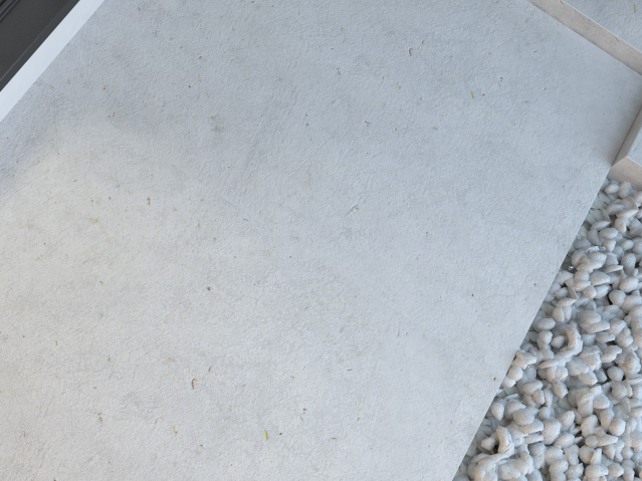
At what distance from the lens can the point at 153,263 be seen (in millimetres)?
1741

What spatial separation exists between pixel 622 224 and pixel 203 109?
3.19 feet

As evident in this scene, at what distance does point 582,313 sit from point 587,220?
0.81 feet

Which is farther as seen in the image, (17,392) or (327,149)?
(327,149)

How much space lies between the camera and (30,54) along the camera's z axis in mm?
1703

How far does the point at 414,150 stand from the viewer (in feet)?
6.48

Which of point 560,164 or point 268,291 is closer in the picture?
point 268,291

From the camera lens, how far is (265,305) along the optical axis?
1.77 m

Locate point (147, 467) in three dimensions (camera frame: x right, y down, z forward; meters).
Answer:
(-0.32, 0.42, 1.61)

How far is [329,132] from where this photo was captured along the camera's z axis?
76.2 inches

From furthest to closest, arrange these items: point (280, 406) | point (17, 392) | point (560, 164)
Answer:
point (560, 164) → point (280, 406) → point (17, 392)

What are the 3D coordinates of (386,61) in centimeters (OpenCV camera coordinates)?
(15, -40, 203)

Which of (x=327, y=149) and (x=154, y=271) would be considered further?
(x=327, y=149)

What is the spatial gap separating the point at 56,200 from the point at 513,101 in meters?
1.05

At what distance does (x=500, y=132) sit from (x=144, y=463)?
3.53 feet

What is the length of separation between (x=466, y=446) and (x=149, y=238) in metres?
0.76

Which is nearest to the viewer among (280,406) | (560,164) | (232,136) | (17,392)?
(17,392)

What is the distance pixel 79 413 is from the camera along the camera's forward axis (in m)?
1.61

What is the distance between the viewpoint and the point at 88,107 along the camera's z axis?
1.82 metres

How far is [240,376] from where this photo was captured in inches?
67.3

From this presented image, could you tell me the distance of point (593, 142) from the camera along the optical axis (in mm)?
2098

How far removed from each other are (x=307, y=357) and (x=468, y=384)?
34 centimetres

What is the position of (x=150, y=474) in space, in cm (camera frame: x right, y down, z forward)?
(-32, 43, 161)
